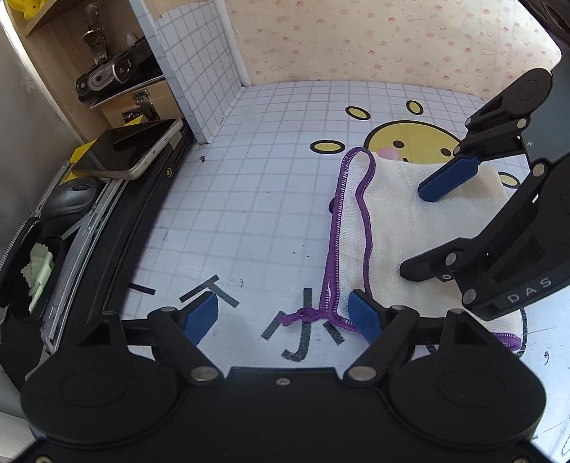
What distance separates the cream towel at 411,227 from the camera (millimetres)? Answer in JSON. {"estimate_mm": 178}
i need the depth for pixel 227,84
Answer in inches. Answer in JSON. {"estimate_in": 12.1}
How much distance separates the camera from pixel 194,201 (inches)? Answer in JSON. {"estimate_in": 9.4}
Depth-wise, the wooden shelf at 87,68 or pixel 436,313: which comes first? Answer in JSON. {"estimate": "pixel 436,313"}
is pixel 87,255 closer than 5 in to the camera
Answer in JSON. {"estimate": false}
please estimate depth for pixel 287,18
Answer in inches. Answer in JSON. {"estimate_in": 10.0}
